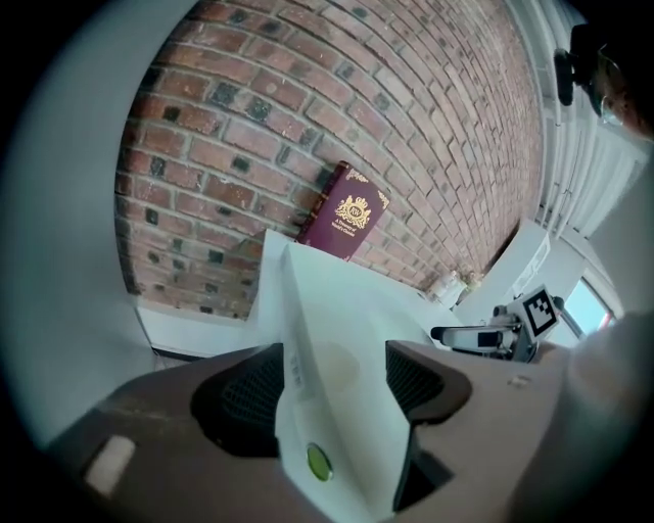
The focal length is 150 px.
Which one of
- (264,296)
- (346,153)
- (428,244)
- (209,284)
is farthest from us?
(428,244)

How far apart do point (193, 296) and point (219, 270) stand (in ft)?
0.507

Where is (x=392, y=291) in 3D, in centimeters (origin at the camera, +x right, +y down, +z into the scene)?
(22.6, 10.0, 53.7)

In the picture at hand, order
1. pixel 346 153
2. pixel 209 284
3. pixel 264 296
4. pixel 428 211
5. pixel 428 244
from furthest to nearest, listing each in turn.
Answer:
pixel 428 244 > pixel 428 211 > pixel 209 284 > pixel 346 153 > pixel 264 296

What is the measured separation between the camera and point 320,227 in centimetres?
34.0

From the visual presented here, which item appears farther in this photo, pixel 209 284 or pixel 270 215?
pixel 209 284

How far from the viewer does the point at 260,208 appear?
317 mm

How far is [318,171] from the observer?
0.308 m

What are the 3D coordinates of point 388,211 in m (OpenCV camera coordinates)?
(0.172, -0.157, 0.432)

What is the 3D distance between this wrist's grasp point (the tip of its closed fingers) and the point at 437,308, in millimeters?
825

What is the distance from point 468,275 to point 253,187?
3.560ft

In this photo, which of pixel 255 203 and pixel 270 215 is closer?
pixel 255 203

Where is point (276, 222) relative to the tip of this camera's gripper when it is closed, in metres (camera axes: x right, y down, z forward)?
(-0.139, -0.154, 0.240)

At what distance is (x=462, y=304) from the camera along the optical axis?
1185 millimetres

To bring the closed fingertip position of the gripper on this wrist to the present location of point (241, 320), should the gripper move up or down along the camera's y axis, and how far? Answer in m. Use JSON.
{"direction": "down", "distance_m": 0.159}

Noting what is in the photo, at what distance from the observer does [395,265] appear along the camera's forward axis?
1.962 ft

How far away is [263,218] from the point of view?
33.3 cm

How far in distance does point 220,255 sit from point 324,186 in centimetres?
31.4

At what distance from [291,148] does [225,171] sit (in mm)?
142

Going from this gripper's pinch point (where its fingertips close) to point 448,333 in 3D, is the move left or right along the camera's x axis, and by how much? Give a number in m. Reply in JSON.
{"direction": "right", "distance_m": 0.148}

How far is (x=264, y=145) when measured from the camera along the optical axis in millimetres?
243

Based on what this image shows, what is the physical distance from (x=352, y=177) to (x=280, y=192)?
157mm

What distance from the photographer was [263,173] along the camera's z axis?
27.5 cm

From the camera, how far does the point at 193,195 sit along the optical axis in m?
0.246

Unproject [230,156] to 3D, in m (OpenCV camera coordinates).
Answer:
(-0.196, -0.210, 0.233)

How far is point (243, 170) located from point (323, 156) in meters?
0.168

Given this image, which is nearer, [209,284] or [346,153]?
[346,153]
